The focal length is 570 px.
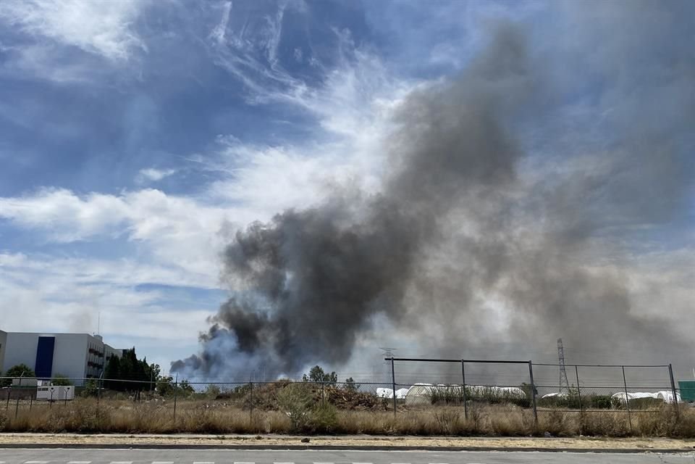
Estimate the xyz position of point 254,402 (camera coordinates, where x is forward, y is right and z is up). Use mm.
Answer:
(37969, -6197, -11309)

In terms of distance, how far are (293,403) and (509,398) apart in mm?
14286

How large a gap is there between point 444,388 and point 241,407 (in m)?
12.1

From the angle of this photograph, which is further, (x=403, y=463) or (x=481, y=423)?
(x=481, y=423)

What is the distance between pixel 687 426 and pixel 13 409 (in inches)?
979

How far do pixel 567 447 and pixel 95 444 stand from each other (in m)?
13.7

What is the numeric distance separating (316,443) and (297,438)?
42.1 inches

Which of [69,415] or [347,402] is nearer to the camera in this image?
[69,415]

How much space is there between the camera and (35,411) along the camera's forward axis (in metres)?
19.7

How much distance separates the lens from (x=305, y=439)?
56.7 ft

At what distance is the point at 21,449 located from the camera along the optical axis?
1509 centimetres

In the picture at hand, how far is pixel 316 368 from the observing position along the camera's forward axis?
67.4 metres

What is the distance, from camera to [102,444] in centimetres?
1585

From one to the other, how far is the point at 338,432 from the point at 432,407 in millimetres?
9547

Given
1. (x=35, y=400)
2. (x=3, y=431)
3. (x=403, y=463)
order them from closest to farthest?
(x=403, y=463) → (x=3, y=431) → (x=35, y=400)

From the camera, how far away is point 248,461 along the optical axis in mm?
13414

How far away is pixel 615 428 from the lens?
2016 centimetres

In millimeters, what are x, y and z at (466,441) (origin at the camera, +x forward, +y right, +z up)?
(18266, 3816, -6693)

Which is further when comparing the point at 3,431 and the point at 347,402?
the point at 347,402

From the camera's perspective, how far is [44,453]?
1424cm

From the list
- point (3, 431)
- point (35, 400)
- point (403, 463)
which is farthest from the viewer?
point (35, 400)

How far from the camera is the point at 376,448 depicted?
16.2 meters

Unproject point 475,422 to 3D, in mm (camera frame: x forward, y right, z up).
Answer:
(20016, 4487, -6673)
